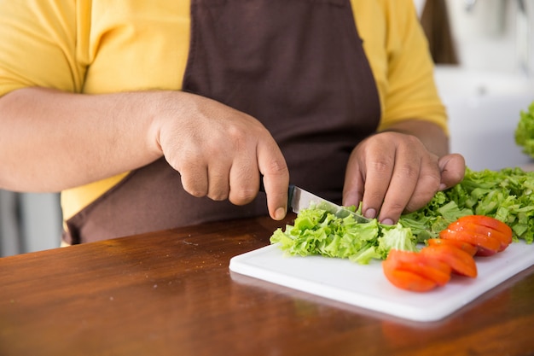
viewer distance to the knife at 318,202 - 110.4 cm.
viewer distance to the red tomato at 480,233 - 102.6 cm.
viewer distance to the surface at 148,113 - 113.6 cm.
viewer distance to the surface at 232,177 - 108.5 cm.
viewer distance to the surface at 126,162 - 118.1 cm.
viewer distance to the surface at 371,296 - 93.3 cm.
